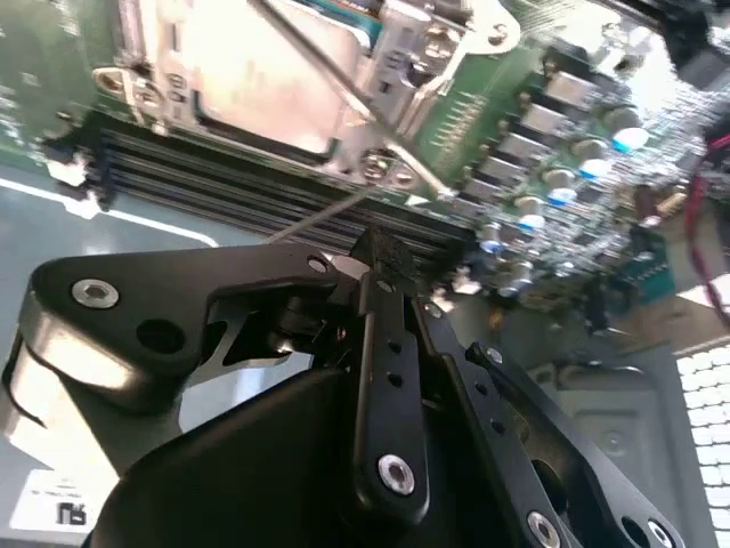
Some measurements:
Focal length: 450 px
Would you say the silver cpu cover at (154, 51) sits under 20 cm away from the camera?
(A) Yes (B) No
(A)

Along the viewing direction, how far away is the spot at (286, 435)?
(A) 11.8 cm (B) 6.9 cm
(B)

the spot at (572, 49) further than 20 cm from cam
(A) Yes (B) No
(B)

I want to know how far the spot at (116, 436) is from the camera.
(A) 1.6 cm (B) 6.4 cm (C) 0.8 cm (D) 3.2 cm
(B)

